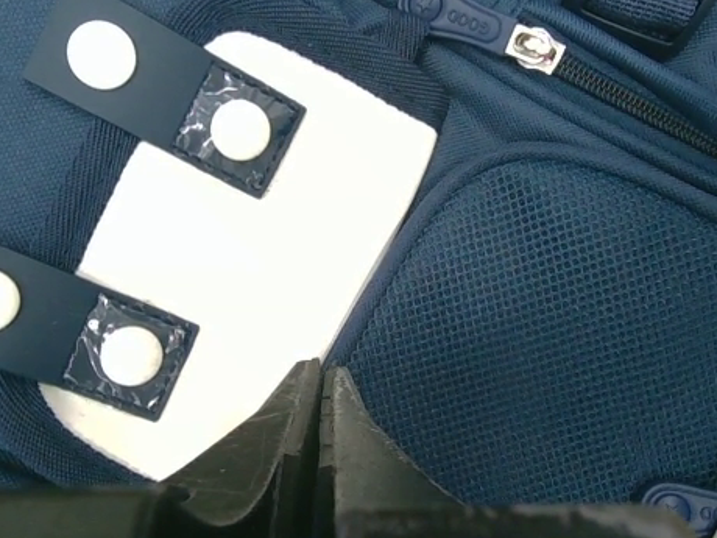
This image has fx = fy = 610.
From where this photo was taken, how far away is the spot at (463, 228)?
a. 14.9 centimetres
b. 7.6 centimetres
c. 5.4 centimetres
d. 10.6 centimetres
a
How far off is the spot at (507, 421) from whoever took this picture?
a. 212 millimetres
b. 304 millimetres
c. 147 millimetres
c
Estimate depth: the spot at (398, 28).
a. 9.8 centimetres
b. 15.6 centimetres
b
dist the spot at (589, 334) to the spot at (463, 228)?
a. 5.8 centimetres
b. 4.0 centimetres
b
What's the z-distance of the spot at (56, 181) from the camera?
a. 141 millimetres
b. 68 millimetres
a
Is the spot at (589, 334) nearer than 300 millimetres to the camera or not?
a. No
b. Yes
b
